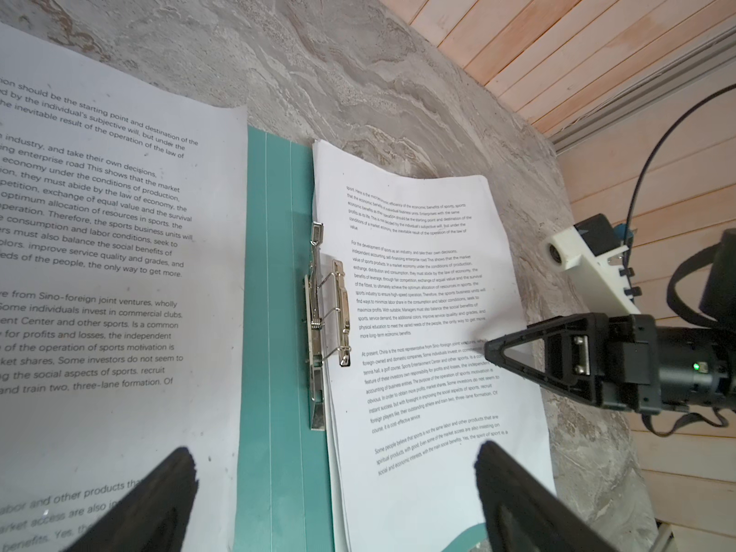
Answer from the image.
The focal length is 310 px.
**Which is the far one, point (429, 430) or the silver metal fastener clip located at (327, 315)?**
Point (429, 430)

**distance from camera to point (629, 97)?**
68.0 centimeters

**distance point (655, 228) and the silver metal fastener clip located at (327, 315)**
74.0 centimeters

